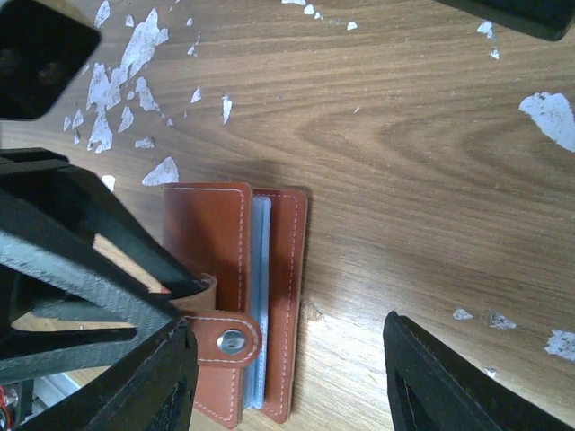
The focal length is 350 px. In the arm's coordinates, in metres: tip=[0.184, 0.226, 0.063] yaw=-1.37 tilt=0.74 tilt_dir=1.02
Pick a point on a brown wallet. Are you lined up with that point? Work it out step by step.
Brown wallet: at (207, 215)
Going straight down, the gripper lands at: (365, 300)
Gap right in the picture ≈ -0.063 m
Gap up in the picture ≈ 0.034 m
Picture right, in the arm's axes = (cos(yaw), sin(yaw)) = (cos(-1.37), sin(-1.37)) = (0.199, -0.980)
Picture up, in the arm's axes = (-sin(yaw), cos(yaw)) = (0.980, 0.199)
Move = gap right × picture right + gap up × picture up = -0.063 × (0.199, -0.980) + 0.034 × (0.980, 0.199) = (0.021, 0.069) m
Target = tip + move = (0.184, 0.226) + (0.021, 0.069) = (0.205, 0.295) m
Distance to move = √(0.021² + 0.069²) = 0.072 m
Lined up (within 0.02 m)? 0.072 ≥ 0.02, so no
